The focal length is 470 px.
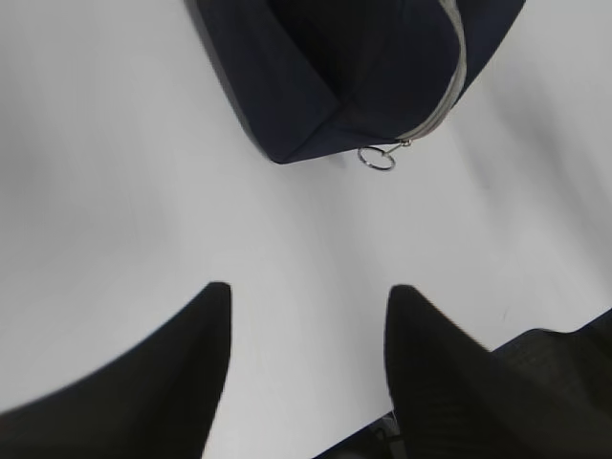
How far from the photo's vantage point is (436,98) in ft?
0.843

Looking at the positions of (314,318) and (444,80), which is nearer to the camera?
(444,80)

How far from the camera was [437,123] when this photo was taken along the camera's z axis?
0.919ft

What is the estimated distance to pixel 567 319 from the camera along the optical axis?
43.8 cm

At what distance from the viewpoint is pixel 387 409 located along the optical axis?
369 millimetres

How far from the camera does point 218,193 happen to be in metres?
0.352

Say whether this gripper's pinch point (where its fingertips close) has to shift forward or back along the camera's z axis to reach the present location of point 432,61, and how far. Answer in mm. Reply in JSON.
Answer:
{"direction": "forward", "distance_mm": 116}

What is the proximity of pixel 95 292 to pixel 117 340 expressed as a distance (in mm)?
36

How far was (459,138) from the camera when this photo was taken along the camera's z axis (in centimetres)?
43.0

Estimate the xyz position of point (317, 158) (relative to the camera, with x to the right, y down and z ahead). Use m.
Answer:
(0.010, -0.045, 0.382)

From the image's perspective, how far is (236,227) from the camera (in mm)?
352

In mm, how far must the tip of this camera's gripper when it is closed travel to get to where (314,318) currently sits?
245

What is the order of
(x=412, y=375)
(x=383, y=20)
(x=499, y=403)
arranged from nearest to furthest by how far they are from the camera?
(x=499, y=403) → (x=412, y=375) → (x=383, y=20)

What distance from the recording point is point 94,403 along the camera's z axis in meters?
0.065

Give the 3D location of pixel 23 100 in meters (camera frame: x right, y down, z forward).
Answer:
(-0.191, -0.076, 0.320)

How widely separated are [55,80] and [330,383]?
0.964 feet

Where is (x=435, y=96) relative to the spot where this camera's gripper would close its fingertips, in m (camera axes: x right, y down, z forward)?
(0.068, -0.095, 0.135)

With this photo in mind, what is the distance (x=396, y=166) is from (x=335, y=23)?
17.6 centimetres

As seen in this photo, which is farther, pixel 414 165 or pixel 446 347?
pixel 414 165

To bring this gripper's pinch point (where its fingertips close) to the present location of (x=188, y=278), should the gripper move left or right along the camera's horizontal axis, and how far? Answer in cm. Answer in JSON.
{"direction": "left", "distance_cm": 8.6}

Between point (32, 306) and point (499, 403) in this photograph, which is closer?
point (499, 403)

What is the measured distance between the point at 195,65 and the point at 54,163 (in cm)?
12.4

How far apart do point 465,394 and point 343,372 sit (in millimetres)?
305

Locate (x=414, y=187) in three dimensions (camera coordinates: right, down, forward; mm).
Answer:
(94, -22, 407)

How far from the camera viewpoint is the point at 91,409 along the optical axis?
0.205 ft

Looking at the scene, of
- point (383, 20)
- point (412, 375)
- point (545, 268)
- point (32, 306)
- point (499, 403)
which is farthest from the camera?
point (545, 268)

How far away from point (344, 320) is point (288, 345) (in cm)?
4.9
